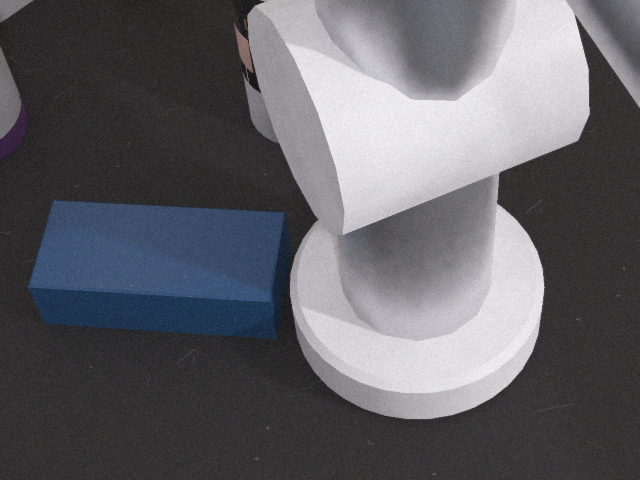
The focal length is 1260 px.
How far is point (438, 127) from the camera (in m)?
0.465
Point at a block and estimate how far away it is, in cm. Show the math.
Pixel: (162, 268)
Opposite edges: (36, 259), (286, 276)
Size in the image = sqrt((286 - 36)**2 + (276 - 259)**2) = 251 px
True size ~ 13.0 cm
Depth = focal length * true size / size in the image = 1260 * 13.0 / 251 = 65.3 cm
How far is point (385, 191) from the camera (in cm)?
47.4
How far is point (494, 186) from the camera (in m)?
0.546
